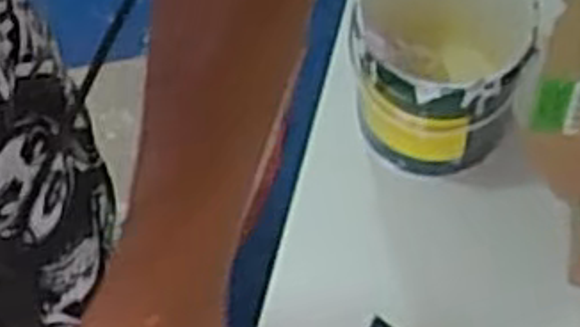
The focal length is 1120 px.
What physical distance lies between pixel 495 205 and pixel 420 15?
0.210m

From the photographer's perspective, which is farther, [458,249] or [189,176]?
[458,249]

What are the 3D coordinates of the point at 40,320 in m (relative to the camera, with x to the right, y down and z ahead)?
(-0.156, 0.098, 0.705)

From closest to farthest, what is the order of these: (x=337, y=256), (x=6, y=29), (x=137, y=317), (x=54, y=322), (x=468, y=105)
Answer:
(x=137, y=317) → (x=6, y=29) → (x=54, y=322) → (x=468, y=105) → (x=337, y=256)

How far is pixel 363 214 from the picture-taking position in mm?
1215

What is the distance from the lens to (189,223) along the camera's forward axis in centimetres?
39.6

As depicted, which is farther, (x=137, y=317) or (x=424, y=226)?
(x=424, y=226)

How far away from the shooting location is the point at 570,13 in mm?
952

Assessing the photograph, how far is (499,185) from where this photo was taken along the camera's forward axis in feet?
3.821

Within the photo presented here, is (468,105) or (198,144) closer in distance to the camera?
(198,144)

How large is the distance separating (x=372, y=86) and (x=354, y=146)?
163 millimetres

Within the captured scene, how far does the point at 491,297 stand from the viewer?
113.0 centimetres

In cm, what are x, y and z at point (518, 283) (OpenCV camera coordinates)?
(22.7, 11.9, 111.9)

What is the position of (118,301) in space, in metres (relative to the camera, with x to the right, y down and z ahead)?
(-0.059, 0.048, 0.391)

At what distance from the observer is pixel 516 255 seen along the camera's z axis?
3.705ft

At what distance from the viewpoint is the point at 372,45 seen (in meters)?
1.044

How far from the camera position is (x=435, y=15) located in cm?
115.7

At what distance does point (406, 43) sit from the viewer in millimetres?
1155

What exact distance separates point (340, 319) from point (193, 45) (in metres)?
0.785

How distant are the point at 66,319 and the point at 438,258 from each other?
1.741 feet

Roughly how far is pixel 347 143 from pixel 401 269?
0.164 meters

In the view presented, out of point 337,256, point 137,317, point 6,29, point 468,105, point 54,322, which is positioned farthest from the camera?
point 337,256

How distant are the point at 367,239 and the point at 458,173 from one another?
0.128m
